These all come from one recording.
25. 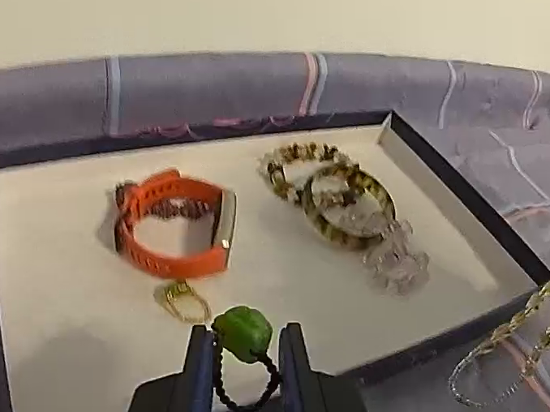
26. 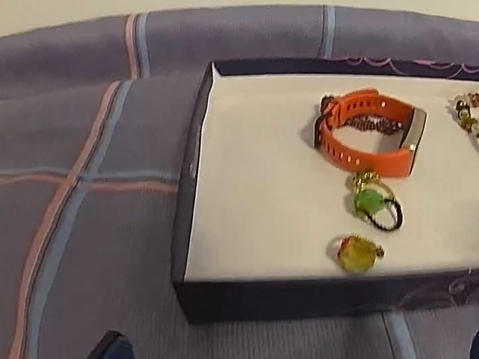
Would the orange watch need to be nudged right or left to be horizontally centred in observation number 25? right
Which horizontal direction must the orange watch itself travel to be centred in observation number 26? left
